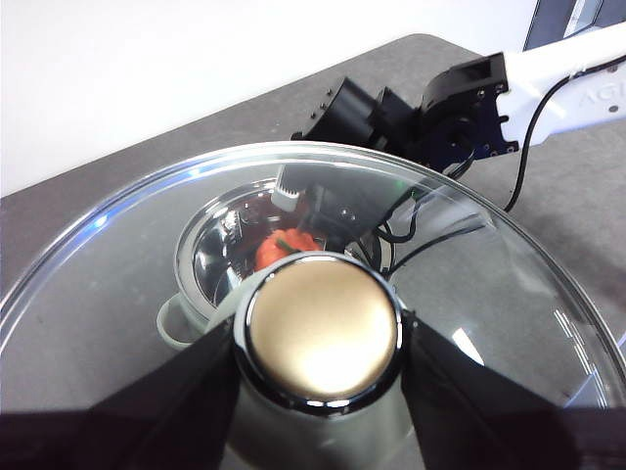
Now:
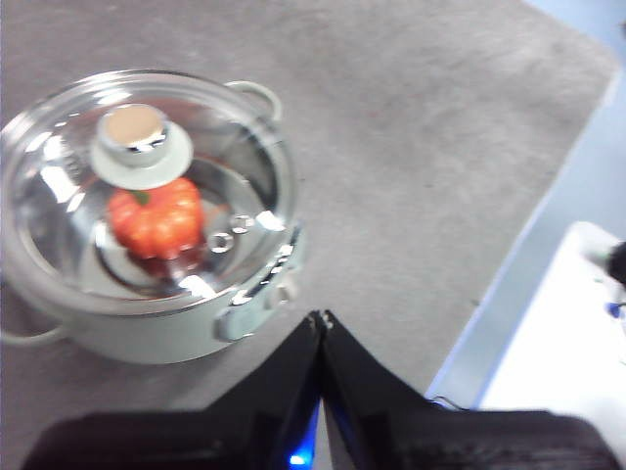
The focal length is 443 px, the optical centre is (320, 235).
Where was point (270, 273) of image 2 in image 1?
hidden
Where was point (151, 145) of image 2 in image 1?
hidden
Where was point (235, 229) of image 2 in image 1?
hidden
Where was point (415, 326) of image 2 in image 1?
hidden
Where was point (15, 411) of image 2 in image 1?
hidden
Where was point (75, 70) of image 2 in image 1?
hidden
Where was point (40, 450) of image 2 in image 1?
on the gripper
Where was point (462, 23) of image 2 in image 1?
[568, 147]
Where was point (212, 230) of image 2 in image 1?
hidden
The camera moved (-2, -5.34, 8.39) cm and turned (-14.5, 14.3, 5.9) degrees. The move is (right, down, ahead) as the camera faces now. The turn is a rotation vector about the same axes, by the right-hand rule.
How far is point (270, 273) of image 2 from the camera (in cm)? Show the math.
Match in image 1: hidden, so can't triangulate
Depth ≈ 35.3 cm
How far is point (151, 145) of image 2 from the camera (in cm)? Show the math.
Match in image 1: hidden, so can't triangulate
Depth ≈ 31.3 cm
